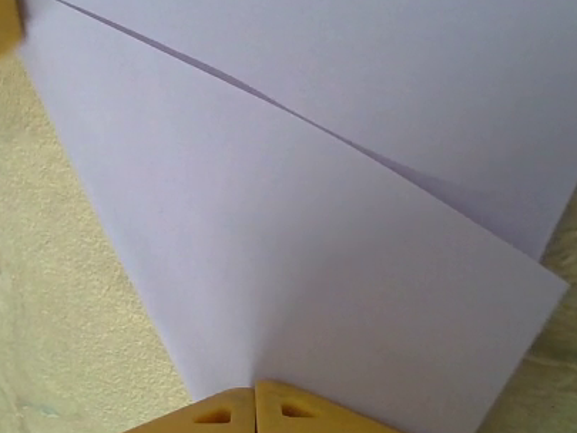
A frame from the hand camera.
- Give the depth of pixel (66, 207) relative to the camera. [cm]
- 10.5 cm
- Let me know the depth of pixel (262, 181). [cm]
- 7.7 cm
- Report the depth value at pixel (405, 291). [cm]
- 7.1 cm
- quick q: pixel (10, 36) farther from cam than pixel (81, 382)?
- No
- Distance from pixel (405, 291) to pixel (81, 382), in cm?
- 8.7 cm
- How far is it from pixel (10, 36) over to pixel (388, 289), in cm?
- 7.1 cm
